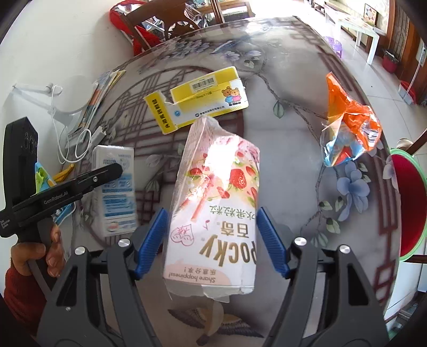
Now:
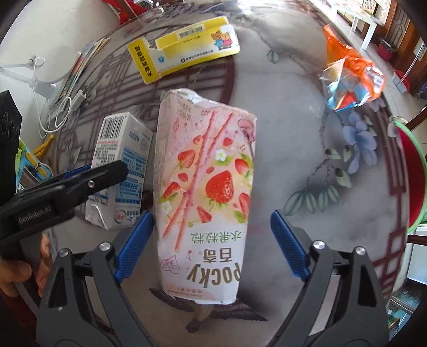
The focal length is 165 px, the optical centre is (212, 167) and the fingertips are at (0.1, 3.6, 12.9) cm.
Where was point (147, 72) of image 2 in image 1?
[165, 124]
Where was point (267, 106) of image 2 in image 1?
[270, 165]
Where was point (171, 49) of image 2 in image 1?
[185, 104]
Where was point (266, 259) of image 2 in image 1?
[264, 291]
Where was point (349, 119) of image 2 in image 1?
[345, 169]
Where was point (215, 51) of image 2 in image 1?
[226, 107]
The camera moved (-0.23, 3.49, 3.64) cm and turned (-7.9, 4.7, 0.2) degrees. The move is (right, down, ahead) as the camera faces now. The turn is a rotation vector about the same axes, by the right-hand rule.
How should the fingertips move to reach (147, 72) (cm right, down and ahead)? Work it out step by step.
In image 1: (165, 124)
Lens distortion: too large to triangulate
Depth ~ 19.5 cm
Right of the camera ~ -9.4 cm
Down from the camera ~ -13.7 cm
Offset = (right, down, depth) - fingertips = (-9.4, -13.7, 19.5) - (0.1, 3.6, 12.9) = (-9.5, -17.3, 6.6) cm
If I closed now, would that point be between the fingertips? no
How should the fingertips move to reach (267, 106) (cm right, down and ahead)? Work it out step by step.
In image 1: (270, 165)
Lens distortion: too large to triangulate
Depth ~ 15.9 cm
Right of the camera ~ 5.8 cm
Down from the camera ~ -6.4 cm
Offset = (right, down, depth) - fingertips = (5.8, -6.4, 15.9) - (0.1, 3.6, 12.9) = (5.7, -10.0, 3.0) cm
If I closed now, would that point be between the fingertips? no
